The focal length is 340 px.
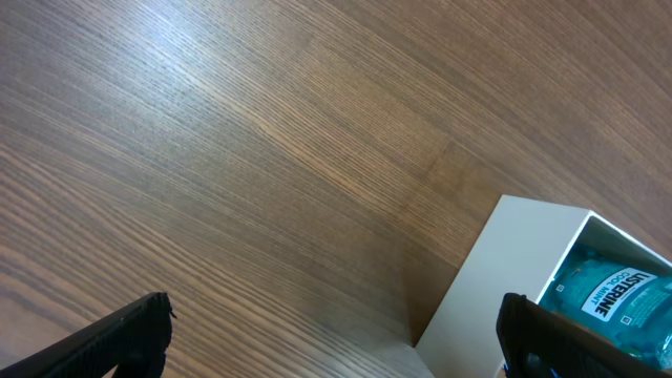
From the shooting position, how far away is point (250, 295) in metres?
0.315

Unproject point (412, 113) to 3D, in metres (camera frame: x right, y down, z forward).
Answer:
(0.073, -0.073, 0.327)

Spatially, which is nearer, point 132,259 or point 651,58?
point 132,259

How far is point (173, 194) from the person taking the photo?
296 mm

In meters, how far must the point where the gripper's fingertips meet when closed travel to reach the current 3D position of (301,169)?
0.226

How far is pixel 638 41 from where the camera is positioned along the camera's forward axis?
364mm

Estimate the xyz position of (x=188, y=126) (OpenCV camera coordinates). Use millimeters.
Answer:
(-128, -55, 293)

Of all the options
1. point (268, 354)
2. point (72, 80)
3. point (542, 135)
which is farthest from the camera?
point (542, 135)

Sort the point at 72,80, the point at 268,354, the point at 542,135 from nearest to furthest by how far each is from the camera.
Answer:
the point at 72,80 → the point at 268,354 → the point at 542,135

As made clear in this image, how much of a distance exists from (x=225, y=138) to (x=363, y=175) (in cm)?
13.0

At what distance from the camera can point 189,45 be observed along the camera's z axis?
0.288m

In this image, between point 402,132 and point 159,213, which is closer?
point 159,213

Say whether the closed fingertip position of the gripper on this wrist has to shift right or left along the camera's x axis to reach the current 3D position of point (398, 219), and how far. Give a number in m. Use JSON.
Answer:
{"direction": "right", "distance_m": 0.062}

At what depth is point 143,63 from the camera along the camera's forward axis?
0.930 ft

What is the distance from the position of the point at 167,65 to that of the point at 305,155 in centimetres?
13.9

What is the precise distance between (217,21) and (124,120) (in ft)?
0.378

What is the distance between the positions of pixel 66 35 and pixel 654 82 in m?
0.577

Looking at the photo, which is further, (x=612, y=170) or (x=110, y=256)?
(x=612, y=170)

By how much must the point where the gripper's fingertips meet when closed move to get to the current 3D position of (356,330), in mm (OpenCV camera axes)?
(21, 105, 241)

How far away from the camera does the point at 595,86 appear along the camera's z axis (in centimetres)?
36.0

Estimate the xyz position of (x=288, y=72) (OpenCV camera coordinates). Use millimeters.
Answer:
(-43, -104, 304)

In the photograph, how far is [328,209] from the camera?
32.1cm

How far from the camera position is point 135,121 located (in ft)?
0.938

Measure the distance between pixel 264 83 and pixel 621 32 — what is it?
38.0 centimetres

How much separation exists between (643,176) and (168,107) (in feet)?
1.643

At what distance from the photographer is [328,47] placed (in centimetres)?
30.9

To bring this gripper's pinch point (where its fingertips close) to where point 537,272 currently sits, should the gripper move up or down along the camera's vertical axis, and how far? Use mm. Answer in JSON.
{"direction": "down", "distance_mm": 30}
